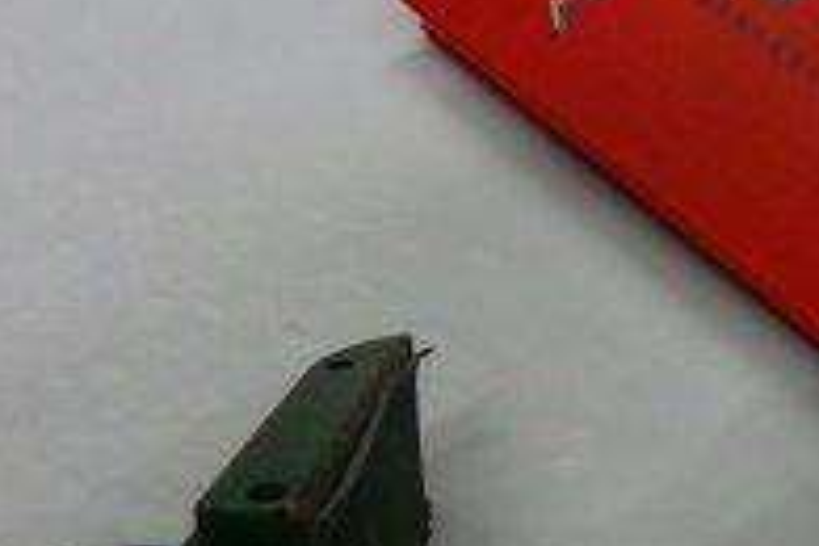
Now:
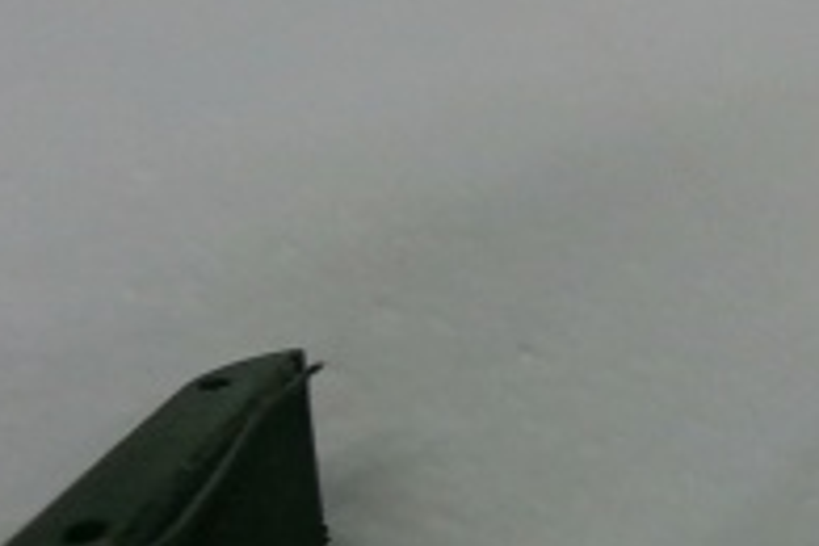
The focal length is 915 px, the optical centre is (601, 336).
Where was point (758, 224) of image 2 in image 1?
[533, 191]
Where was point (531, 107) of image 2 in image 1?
[314, 87]
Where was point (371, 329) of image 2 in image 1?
[144, 318]
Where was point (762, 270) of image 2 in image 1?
[533, 236]
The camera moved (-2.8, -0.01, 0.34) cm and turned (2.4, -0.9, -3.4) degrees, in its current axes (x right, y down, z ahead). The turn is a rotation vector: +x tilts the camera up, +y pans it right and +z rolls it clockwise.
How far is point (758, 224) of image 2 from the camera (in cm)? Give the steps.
In image 1: (533, 191)
Lens distortion: small
Corrected for the turn = (533, 191) rotated by (-2.4, 0.9, 3.4) degrees = (555, 227)
Parallax in x = 555 − 758 = -203 px
Pixels from centre = 555 − 601 = -46 px
Depth = (focal length × move right − pixels from centre × move ahead) / parallax = (915 × (-2.8) − (-46) × 0.34) / (-203) = (-2562 − (-15.64)) / (-203) = -2546.36 / (-203) = 12.5 cm
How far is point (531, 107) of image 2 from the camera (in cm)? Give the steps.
In image 1: (314, 87)
Lens distortion: small
Corrected for the turn = (314, 87) rotated by (-2.4, 0.9, 3.4) degrees = (347, 113)
Parallax in x = 347 − 531 = -184 px
Pixels from centre = 347 − 601 = -254 px
Depth = (focal length × move right − pixels from centre × move ahead) / parallax = (915 × (-2.8) − (-254) × 0.34) / (-184) = (-2562 − (-86.36)) / (-184) = -2475.64 / (-184) = 13.5 cm
